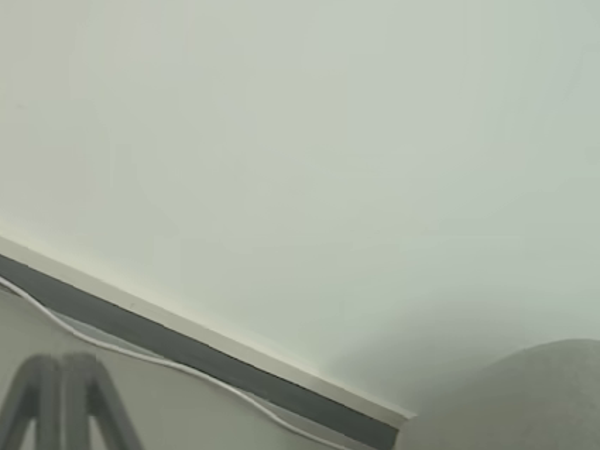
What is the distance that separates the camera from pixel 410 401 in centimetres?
96.8

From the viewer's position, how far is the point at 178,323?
2.716ft

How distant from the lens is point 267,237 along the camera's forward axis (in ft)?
2.60

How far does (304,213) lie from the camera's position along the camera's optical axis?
781 millimetres

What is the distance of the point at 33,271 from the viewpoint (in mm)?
756

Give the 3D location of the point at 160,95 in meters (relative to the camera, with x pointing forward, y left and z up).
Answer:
(0.680, 0.132, 0.127)

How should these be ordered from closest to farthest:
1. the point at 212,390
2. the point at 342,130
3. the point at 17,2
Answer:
the point at 17,2 → the point at 342,130 → the point at 212,390

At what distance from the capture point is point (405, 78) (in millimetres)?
715

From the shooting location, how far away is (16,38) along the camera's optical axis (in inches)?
24.61

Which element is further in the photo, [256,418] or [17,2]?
[256,418]

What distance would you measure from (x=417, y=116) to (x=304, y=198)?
0.13m

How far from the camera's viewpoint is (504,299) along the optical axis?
2.902 feet

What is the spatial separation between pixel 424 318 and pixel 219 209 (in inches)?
11.41

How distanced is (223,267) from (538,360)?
0.32 meters

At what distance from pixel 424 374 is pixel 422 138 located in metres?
0.33

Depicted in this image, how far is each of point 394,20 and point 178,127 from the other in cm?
21.0

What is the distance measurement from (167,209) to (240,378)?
26.5 cm

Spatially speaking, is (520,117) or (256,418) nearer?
(520,117)

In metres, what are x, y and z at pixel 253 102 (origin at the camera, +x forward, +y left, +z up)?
(0.702, 0.046, 0.118)

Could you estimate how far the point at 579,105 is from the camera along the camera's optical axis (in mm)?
758

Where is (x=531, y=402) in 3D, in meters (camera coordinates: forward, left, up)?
(0.710, -0.208, -0.167)

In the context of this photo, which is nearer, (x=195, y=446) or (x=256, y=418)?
(x=195, y=446)

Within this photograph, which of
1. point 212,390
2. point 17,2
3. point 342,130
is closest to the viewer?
point 17,2
